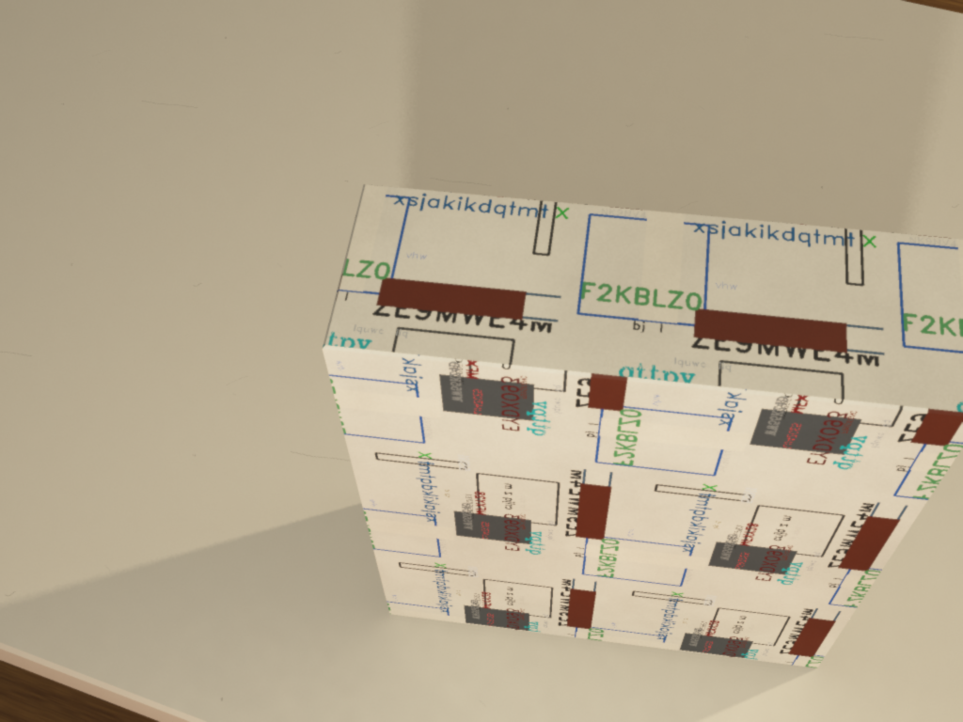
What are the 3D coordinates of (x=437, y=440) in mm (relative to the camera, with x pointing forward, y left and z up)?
(371, 14, -25)

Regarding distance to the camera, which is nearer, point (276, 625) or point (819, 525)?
point (819, 525)

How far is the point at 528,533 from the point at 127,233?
12.36 inches

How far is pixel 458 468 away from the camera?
0.385 meters

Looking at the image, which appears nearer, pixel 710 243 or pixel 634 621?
pixel 710 243

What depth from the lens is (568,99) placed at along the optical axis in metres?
0.668

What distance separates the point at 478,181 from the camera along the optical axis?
0.638 metres

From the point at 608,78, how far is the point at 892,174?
0.163m

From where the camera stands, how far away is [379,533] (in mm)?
439

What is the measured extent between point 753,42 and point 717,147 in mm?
84

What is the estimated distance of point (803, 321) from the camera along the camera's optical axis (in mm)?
334

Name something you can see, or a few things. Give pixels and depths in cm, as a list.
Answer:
- box (640,415): 34.1 cm

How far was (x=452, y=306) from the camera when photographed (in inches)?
13.39

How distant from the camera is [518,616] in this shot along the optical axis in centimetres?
49.1

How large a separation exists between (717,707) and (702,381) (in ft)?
0.700

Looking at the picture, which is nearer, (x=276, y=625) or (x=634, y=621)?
(x=634, y=621)

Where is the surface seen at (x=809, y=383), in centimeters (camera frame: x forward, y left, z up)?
(32.4, -8.8, -0.6)

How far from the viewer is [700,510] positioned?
386mm
